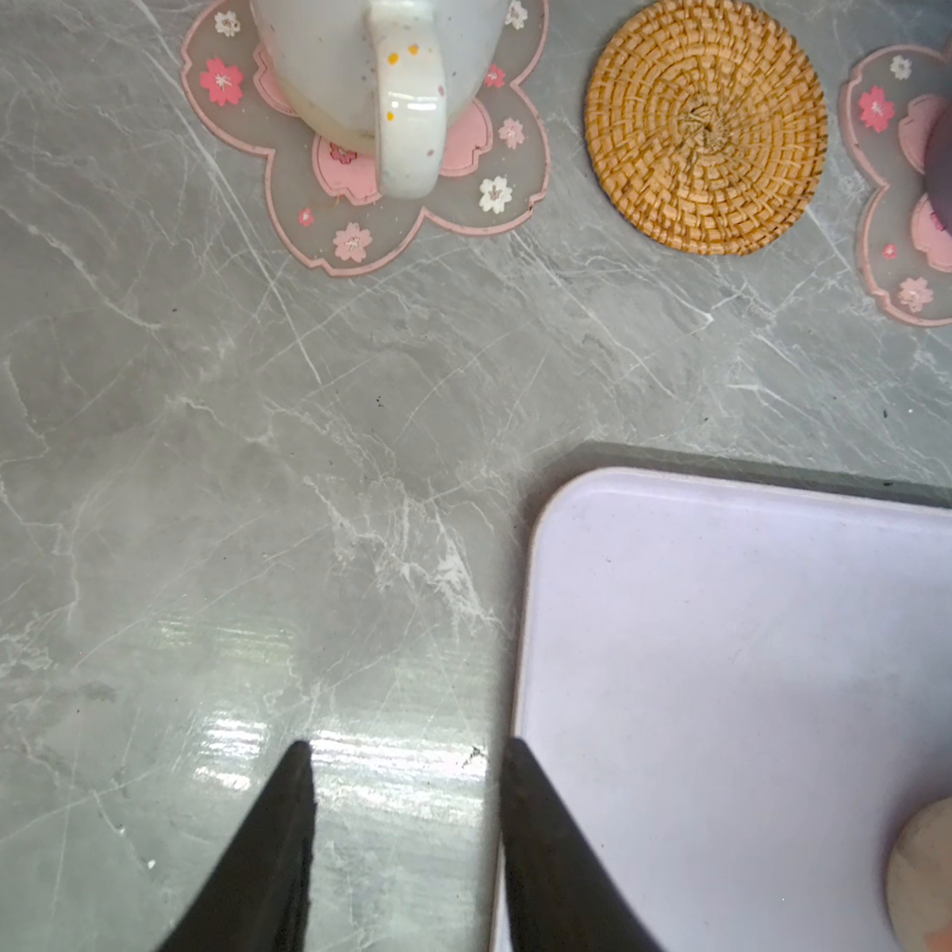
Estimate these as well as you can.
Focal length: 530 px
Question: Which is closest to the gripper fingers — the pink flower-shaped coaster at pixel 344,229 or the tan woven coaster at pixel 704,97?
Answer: It's the pink flower-shaped coaster.

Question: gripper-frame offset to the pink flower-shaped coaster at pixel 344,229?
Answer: You'd move 27 mm to the left, 71 mm up and 173 mm forward.

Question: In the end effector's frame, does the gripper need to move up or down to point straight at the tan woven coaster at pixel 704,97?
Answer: In the gripper frame, pointing straight at the tan woven coaster at pixel 704,97 requires the gripper to move up.

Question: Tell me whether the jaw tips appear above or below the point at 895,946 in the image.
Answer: In the image, the jaw tips are above the point at 895,946.

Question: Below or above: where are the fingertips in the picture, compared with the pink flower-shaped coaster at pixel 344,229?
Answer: The fingertips appear below the pink flower-shaped coaster at pixel 344,229 in the picture.

